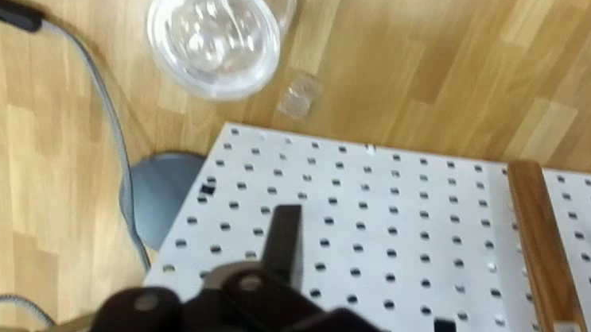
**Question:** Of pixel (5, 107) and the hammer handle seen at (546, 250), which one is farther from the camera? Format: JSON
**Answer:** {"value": "pixel (5, 107)"}

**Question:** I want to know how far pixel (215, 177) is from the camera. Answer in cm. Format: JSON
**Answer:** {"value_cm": 50.1}

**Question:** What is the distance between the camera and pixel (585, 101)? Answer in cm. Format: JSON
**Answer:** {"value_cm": 49.1}

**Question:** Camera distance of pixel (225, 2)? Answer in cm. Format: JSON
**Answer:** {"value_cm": 40.1}

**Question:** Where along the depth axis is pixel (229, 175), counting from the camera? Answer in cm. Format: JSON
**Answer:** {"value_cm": 50.5}

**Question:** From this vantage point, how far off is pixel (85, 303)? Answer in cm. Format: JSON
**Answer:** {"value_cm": 76.3}

